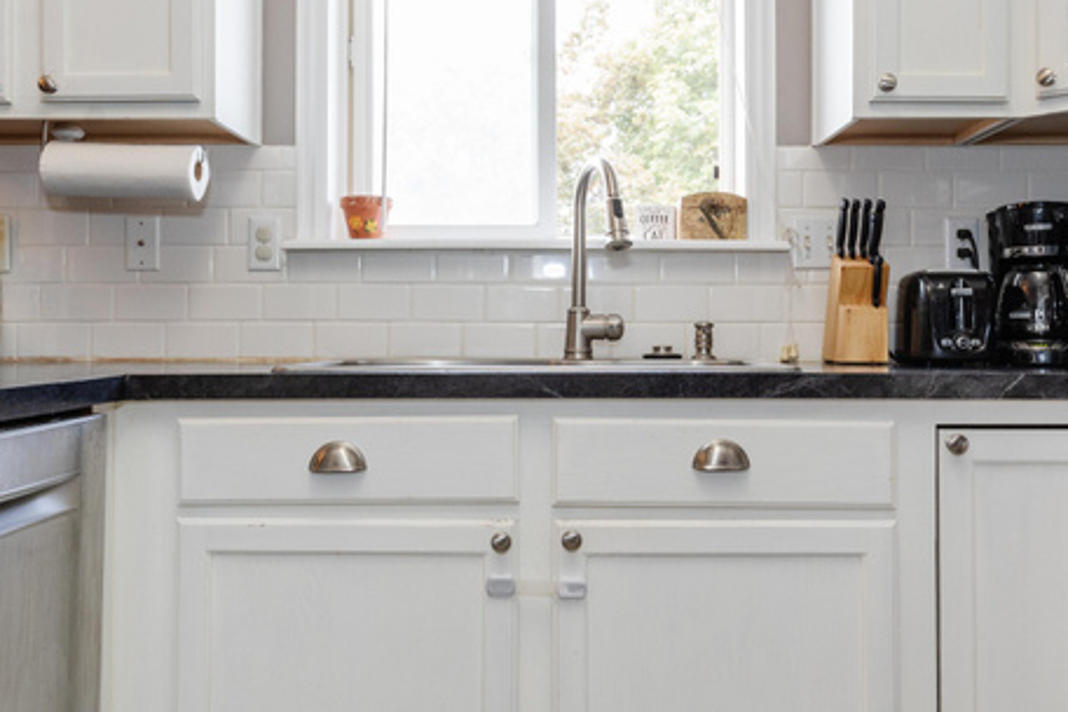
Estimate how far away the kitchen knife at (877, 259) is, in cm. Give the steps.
Opposite edges: (877, 198), (878, 306)
Physical span parallel to the image plane ~ 21.2 cm
Span in the image = sqrt((878 - 877)**2 + (306 - 198)**2) = 108 px
Focal length ~ 1250 px
Distance = focal length * physical span / span in the image = 1250 * 21.2 / 108 = 245.4 cm
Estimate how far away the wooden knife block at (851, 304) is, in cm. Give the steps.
Opposite edges: (855, 258), (855, 364)
Physical span parallel to the image plane ~ 20.7 cm
Span in the image = 364 - 258 = 106 px
Distance = focal length * physical span / span in the image = 1250 * 20.7 / 106 = 244.1 cm
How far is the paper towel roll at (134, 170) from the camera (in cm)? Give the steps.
Opposite edges: (38, 172), (210, 175)
Physical span parallel to the image plane ~ 32.5 cm
Span in the image = sqrt((210 - 38)**2 + (175 - 172)**2) = 172 px
Distance = focal length * physical span / span in the image = 1250 * 32.5 / 172 = 236.2 cm
